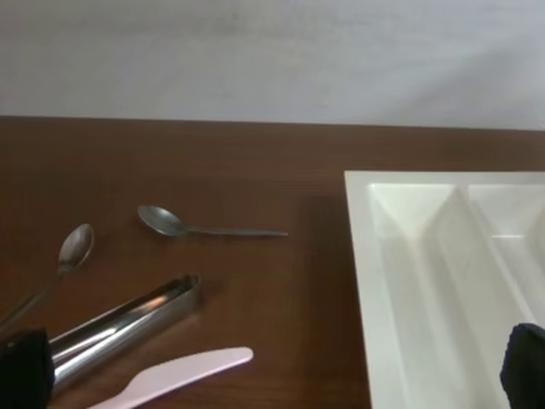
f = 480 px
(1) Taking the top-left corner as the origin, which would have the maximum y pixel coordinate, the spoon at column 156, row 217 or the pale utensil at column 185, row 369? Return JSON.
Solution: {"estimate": "the pale utensil"}
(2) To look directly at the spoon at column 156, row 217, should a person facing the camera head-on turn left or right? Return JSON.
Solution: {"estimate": "right"}
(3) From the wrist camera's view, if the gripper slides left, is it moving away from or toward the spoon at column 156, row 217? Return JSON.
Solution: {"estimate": "toward"}
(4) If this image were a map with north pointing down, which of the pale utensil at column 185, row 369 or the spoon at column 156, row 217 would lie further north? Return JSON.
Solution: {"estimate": "the pale utensil"}
